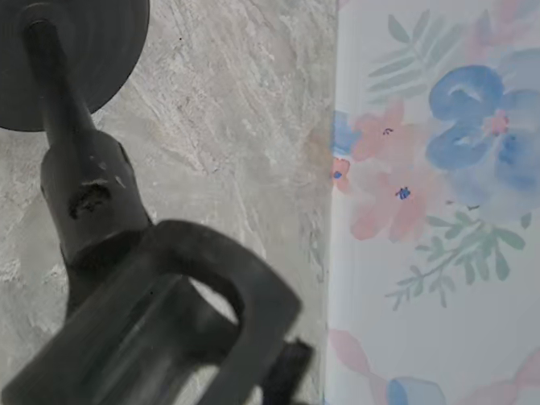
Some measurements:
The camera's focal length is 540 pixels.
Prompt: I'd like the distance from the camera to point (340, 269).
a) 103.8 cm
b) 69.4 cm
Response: b

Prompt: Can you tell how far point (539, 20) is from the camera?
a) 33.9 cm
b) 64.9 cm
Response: b

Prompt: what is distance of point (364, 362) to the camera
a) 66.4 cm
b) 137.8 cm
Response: a

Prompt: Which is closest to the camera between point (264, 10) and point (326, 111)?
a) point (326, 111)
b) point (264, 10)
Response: b

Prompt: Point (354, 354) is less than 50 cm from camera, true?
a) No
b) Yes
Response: a

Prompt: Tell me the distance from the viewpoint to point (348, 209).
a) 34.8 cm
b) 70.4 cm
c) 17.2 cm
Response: b

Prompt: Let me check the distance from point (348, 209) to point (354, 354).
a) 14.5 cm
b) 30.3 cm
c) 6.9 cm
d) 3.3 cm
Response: a

